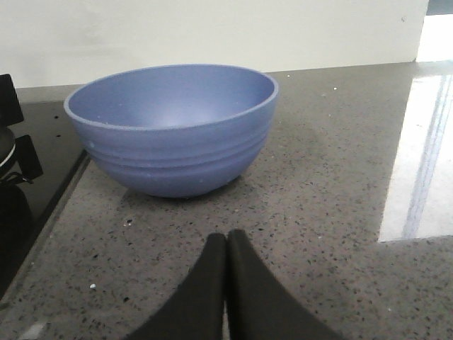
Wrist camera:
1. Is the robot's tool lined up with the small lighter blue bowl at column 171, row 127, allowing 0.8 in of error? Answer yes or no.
No.
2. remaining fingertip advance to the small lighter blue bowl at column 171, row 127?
8.8 cm or so.
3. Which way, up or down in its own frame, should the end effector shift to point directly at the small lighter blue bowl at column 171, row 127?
Move up.
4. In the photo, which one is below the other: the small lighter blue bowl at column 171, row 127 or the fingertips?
The fingertips appear below the small lighter blue bowl at column 171, row 127 in the photo.
